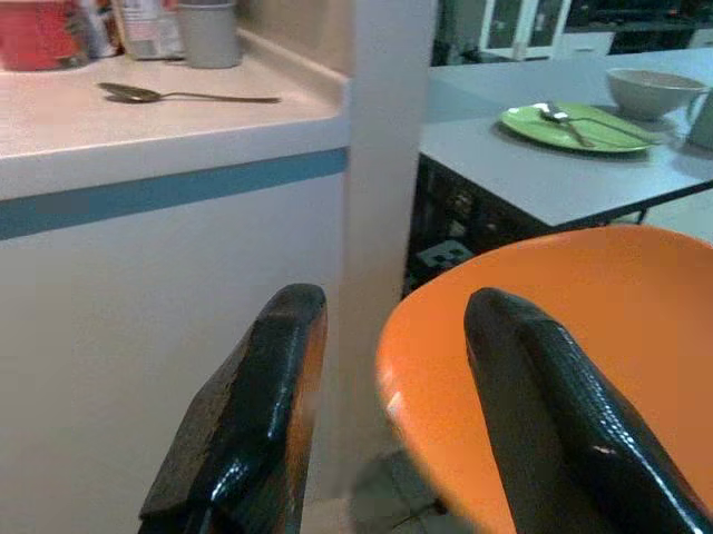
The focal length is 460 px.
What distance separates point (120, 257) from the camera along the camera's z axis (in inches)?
17.93

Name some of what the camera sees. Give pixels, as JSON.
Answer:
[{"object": "plate", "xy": [591, 346]}]

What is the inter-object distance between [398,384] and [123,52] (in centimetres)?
71.8

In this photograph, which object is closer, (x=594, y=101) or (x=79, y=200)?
(x=79, y=200)

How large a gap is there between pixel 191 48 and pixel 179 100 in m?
0.183

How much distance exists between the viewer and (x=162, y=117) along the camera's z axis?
17.99 inches

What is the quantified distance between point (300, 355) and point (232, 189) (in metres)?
0.431

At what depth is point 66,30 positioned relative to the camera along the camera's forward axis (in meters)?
0.605

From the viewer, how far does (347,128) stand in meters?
0.485

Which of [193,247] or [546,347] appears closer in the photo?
[546,347]

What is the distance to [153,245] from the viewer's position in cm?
46.5

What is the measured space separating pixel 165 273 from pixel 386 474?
2.393 feet

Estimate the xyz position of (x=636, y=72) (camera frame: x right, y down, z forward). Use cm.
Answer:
(55.1, -38.2, 89.3)

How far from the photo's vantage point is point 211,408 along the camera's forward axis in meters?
0.063

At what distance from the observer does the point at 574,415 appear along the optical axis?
0.200 ft

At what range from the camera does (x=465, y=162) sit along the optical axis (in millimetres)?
610

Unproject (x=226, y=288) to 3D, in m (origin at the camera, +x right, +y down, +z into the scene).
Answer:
(-0.157, 0.028, 0.539)
